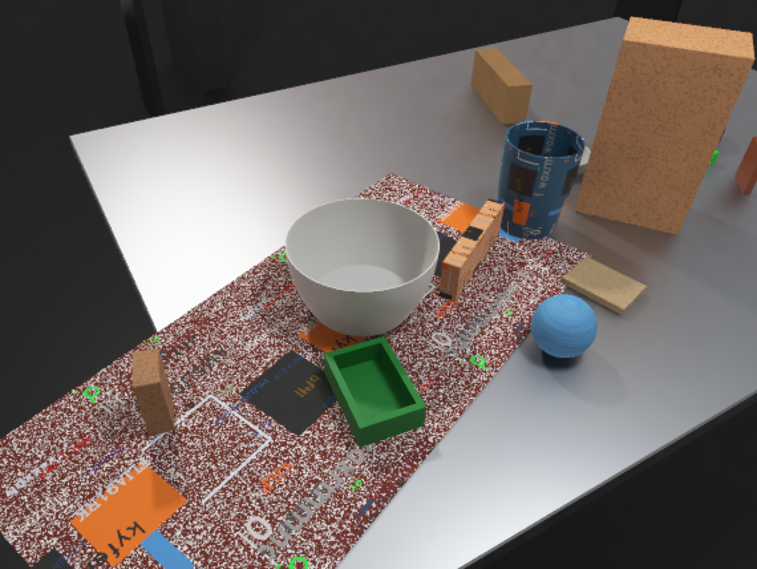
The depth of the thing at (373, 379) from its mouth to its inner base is 23 millimeters.
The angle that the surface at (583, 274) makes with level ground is 0°.
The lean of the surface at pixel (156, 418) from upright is 0°.
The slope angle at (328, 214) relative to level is 85°.
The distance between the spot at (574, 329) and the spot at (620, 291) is 147 millimeters.
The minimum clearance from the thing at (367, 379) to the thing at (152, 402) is 154 millimeters.
